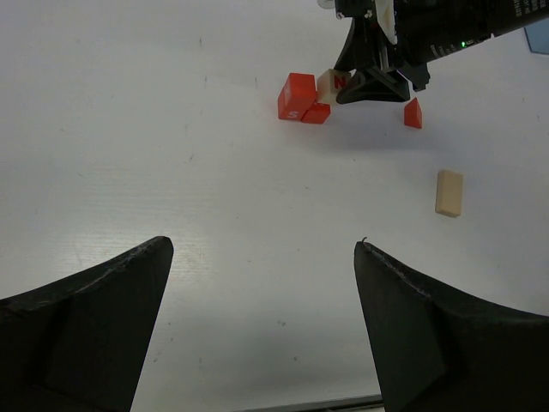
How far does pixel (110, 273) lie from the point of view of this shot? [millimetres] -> 100
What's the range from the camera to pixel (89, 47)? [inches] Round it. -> 15
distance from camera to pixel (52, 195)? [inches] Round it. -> 14
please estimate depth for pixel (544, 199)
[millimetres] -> 497
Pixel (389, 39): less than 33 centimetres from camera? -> yes
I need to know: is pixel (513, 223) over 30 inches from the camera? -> no
